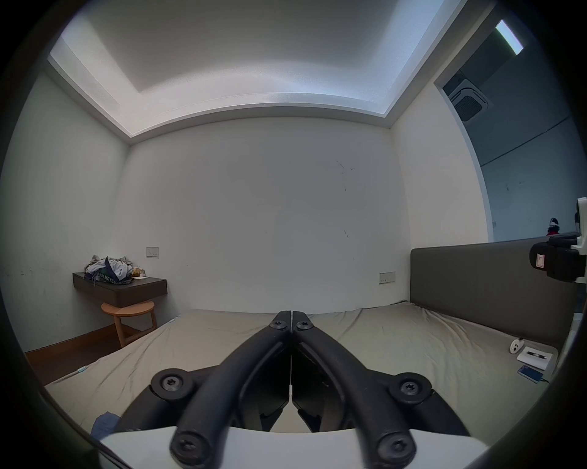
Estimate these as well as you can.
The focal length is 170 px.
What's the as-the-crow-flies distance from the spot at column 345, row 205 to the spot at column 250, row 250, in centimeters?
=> 87.0 centimeters.
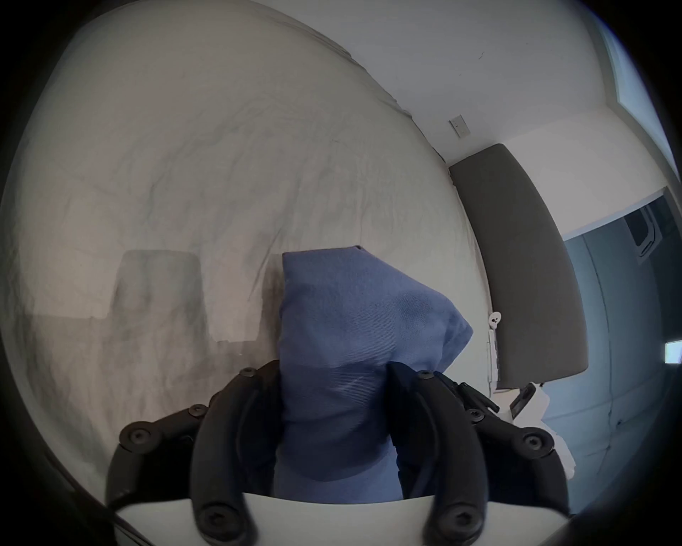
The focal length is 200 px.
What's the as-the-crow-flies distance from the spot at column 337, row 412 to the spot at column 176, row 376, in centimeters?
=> 7.9 centimeters.
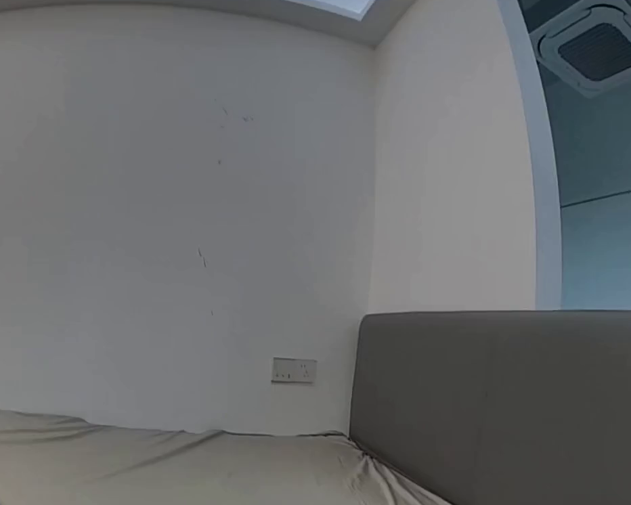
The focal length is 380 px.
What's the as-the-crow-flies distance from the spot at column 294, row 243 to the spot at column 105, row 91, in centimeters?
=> 100.9 centimeters.
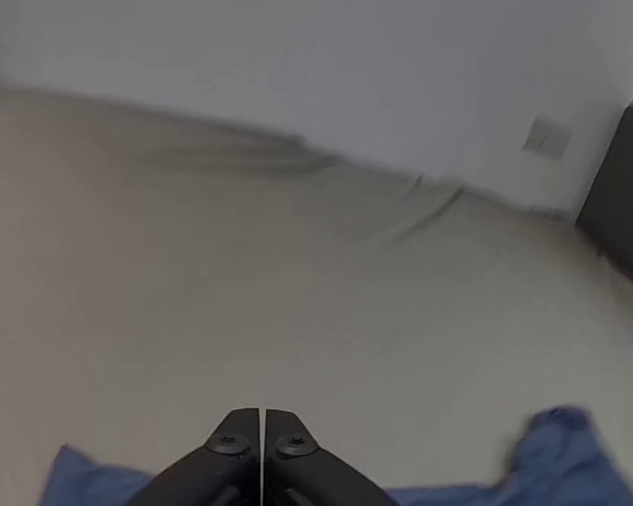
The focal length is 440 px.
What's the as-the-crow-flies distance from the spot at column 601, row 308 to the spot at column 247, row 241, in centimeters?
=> 92.9 centimeters.
